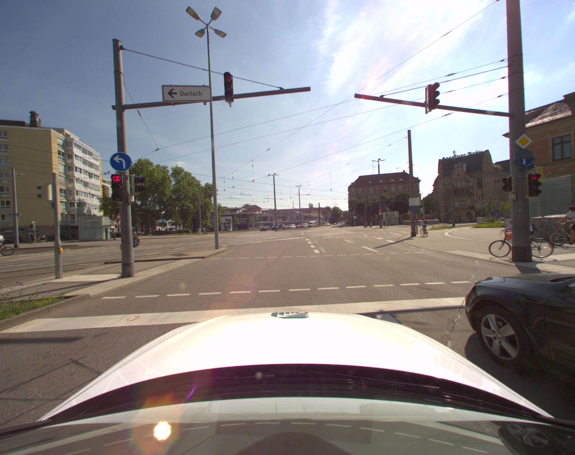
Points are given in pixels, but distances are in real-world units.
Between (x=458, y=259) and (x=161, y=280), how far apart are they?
11.2 m

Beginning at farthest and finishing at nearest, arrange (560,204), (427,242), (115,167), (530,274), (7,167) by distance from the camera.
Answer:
(7,167) → (560,204) → (427,242) → (115,167) → (530,274)

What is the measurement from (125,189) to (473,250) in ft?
232

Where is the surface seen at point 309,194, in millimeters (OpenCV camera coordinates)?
(3042, -4491, 31724)

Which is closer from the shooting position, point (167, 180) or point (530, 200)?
point (530, 200)

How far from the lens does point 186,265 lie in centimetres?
918

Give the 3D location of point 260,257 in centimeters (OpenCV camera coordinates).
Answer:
(-131, 144, 1108)

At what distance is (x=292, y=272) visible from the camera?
7.59m

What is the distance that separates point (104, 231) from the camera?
4124 centimetres

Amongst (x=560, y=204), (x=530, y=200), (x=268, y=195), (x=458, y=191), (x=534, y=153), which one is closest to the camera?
(x=560, y=204)

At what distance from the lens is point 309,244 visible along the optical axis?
57.9ft

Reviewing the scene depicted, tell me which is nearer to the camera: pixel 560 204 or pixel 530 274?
pixel 530 274

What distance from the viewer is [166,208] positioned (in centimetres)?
6290

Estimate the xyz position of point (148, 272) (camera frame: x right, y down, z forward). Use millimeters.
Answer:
(-4778, 1511, 7882)

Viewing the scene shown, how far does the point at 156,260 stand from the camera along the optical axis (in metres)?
10.9

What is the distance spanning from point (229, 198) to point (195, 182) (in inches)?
1878

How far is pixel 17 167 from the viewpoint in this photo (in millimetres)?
45123

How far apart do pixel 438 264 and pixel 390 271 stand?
99.4 inches

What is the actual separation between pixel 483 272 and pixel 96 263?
1568 centimetres

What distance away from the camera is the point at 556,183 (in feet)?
58.4

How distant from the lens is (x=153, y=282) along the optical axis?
21.5ft

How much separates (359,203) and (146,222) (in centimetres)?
6830

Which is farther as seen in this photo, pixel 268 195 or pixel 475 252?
pixel 268 195
